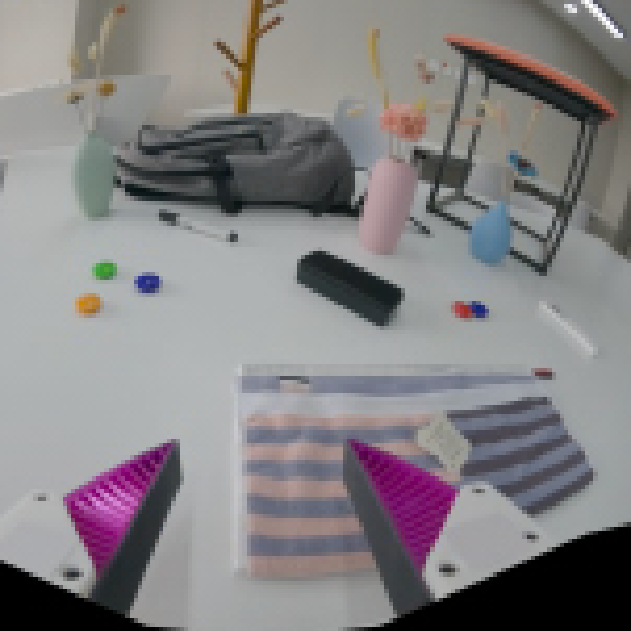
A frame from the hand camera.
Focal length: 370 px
The range from the camera to the spot at pixel (294, 256) is 0.52 m.
Measured from the camera, the spot at pixel (31, 307) is 0.31 m away.
The spot at pixel (495, 190) lies at a distance from the spot at pixel (31, 307) of about 2.65 m.
The estimated depth of the spot at pixel (461, 374) from the camera is 0.38 m.
